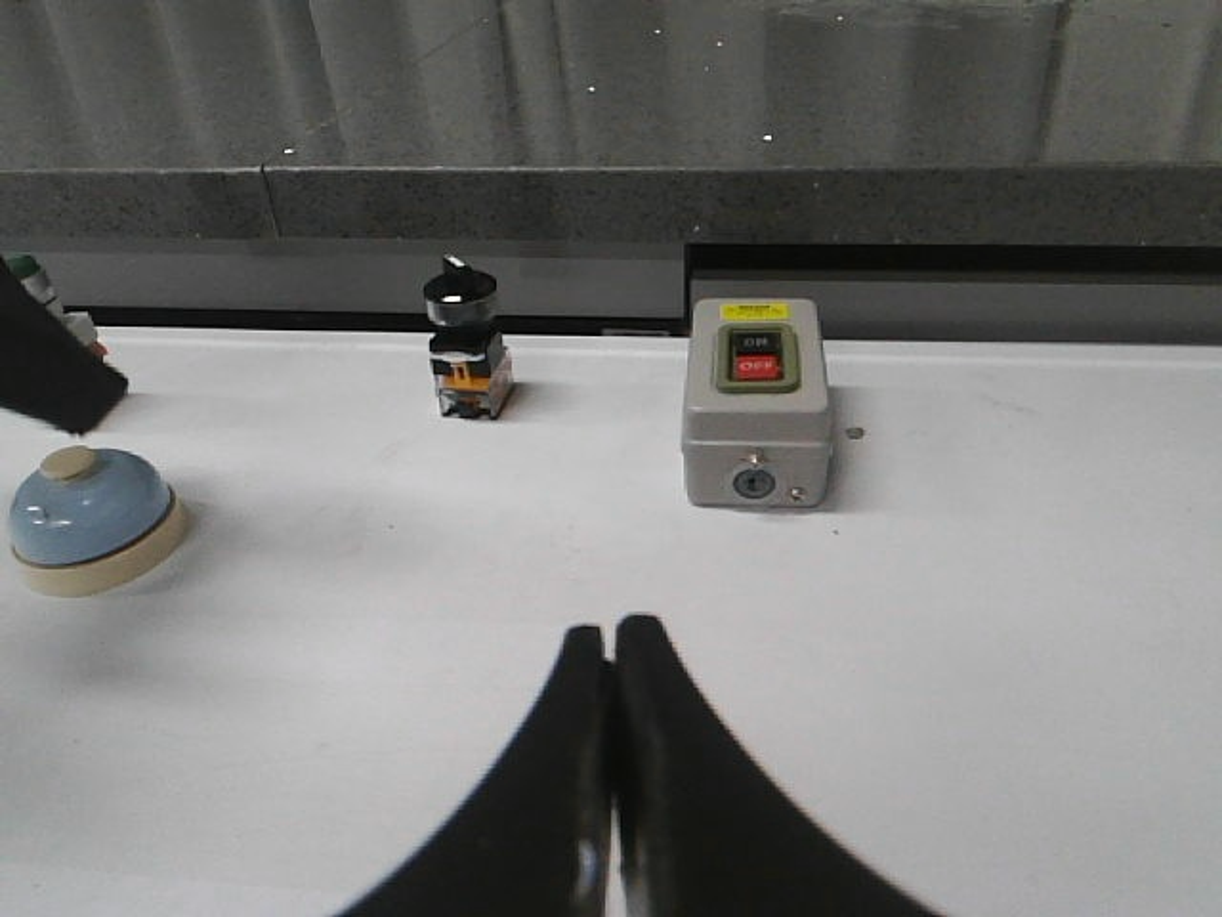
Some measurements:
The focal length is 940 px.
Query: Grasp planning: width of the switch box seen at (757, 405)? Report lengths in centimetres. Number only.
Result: 6
